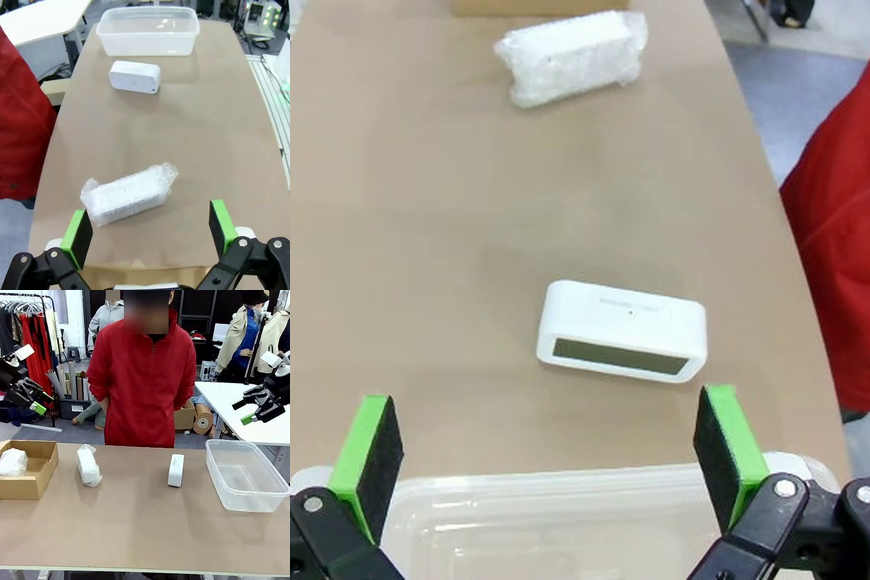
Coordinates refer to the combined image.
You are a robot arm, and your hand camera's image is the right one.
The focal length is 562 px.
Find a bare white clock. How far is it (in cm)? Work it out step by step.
Location: (624, 329)
Edge pixels: (541, 319), (707, 347)
Size in the image = √((707 - 541)² + (347 - 319)²) = 168 px
Actual size ≈ 13.4 cm
Distance from the camera = focal length × actual size / size in the image = 562 × 13.4 / 168 = 44.8 cm
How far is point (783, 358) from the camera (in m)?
0.498
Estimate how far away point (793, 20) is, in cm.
224.8
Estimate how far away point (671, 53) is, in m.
0.713
